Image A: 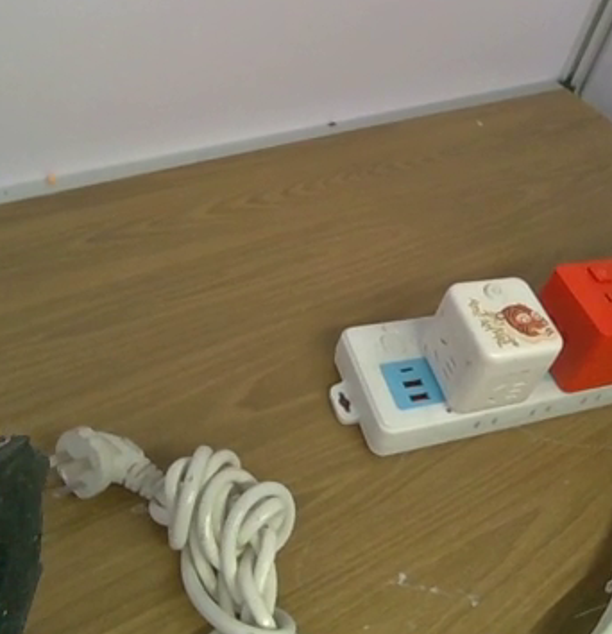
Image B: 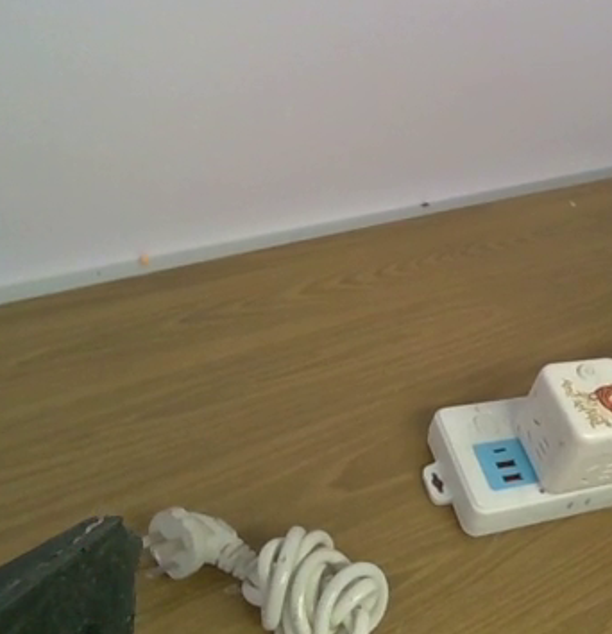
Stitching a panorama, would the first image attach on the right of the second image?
Yes.
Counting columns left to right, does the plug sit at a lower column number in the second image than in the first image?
No.
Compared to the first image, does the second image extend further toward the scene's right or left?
Left.
